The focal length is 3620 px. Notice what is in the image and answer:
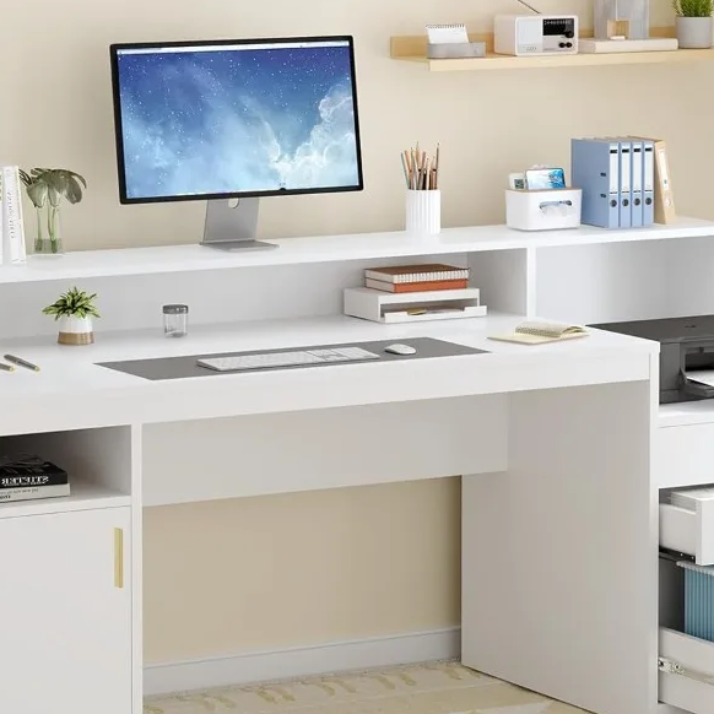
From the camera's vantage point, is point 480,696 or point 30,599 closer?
point 30,599

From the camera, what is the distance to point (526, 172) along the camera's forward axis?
7.39 m

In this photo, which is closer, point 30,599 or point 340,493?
point 30,599

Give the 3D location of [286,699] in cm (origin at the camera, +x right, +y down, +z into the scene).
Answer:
(-14, 68, 716)

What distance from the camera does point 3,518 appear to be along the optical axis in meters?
5.82

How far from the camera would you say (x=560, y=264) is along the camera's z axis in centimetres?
749

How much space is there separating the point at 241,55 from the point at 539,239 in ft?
2.38

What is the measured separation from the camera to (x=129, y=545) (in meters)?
6.01

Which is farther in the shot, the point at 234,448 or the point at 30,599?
the point at 234,448

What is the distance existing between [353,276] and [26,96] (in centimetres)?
84

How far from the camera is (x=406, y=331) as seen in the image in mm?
6911

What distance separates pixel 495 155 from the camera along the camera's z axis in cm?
760

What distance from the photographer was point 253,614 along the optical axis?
7384 millimetres

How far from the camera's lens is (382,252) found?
273 inches

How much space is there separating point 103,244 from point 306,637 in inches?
39.8

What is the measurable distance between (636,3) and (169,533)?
147 centimetres

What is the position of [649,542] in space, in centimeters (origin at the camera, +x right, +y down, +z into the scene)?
(54, 34, 670)

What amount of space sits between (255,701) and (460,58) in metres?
1.34

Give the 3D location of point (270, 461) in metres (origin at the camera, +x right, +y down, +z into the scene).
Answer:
(-0.17, 0.20, 7.06)

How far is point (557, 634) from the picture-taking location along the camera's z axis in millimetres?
7159

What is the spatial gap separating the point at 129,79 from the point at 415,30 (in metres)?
0.85
